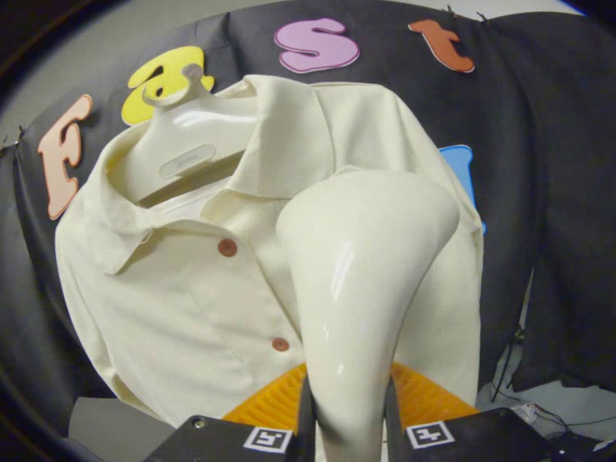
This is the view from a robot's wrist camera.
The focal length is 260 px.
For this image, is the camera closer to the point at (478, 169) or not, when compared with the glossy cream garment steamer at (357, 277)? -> no
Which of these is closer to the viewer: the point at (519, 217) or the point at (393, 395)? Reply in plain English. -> Pretty sure it's the point at (393, 395).
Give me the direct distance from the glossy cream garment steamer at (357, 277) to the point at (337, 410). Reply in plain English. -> About 7.0 cm apart.
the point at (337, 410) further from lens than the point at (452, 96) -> no
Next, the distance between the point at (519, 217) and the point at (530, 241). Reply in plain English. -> Roughly 10.8 cm in a straight line.
